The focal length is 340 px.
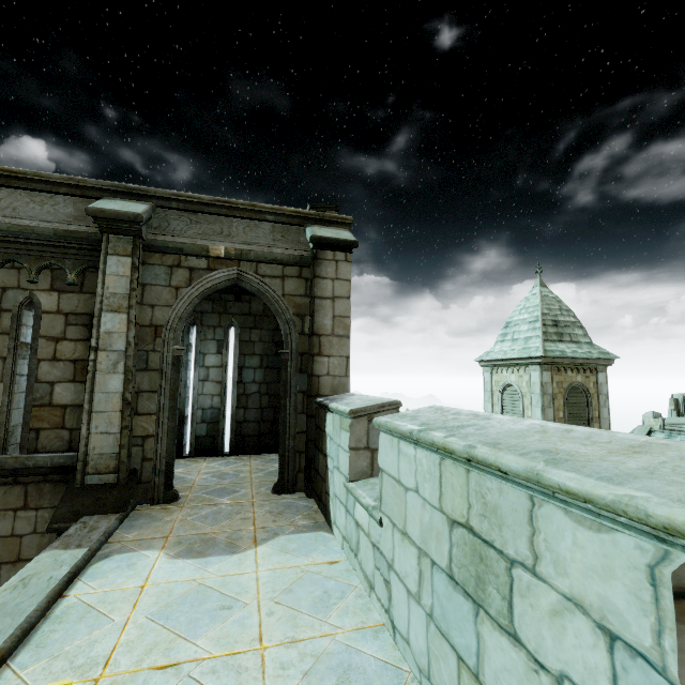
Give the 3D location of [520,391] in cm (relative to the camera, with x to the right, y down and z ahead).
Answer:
(1085, 296, 2084)

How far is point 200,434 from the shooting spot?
874 centimetres

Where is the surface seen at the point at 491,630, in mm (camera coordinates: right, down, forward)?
(718, 1387, 1646)

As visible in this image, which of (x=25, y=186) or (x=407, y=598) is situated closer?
(x=407, y=598)

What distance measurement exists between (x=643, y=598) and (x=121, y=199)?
7.36 m

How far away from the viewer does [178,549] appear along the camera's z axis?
13.2ft

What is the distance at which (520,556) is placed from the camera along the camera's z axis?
1512mm

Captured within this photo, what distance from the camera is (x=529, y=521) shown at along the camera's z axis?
1.46 metres

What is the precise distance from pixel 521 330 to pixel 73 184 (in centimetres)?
2294

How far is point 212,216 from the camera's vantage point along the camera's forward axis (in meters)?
6.30

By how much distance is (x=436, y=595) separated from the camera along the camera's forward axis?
2121 mm

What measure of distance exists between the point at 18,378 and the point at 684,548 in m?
7.55

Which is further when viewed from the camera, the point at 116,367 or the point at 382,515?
the point at 116,367

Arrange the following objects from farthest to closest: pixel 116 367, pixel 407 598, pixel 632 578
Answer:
pixel 116 367, pixel 407 598, pixel 632 578

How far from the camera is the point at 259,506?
5.40m

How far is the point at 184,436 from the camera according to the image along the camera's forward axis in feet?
28.8

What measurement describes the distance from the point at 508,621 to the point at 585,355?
2282 centimetres

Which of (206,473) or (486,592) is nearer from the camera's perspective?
(486,592)

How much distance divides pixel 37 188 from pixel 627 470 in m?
7.87

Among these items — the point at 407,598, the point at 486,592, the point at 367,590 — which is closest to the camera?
the point at 486,592

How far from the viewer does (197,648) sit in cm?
257

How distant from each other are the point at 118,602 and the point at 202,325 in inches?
266

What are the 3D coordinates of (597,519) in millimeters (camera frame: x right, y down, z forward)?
(917, 636, 1230)
